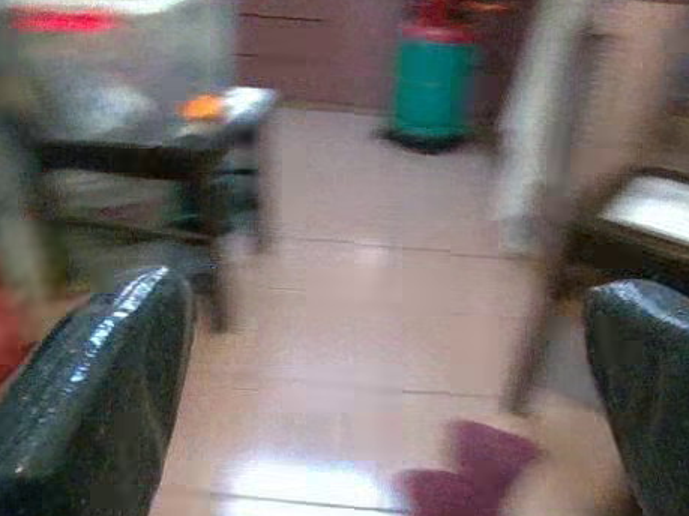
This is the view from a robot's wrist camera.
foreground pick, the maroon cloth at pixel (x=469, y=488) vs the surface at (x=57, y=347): The surface at (x=57, y=347).
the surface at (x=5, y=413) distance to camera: 62 mm.
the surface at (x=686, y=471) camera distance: 72 mm.
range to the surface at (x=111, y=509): 69 mm.
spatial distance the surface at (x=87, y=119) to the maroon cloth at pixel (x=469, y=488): 891 mm.
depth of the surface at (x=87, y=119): 1060 mm.
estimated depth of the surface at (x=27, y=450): 58 mm.
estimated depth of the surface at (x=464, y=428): 1094 mm.
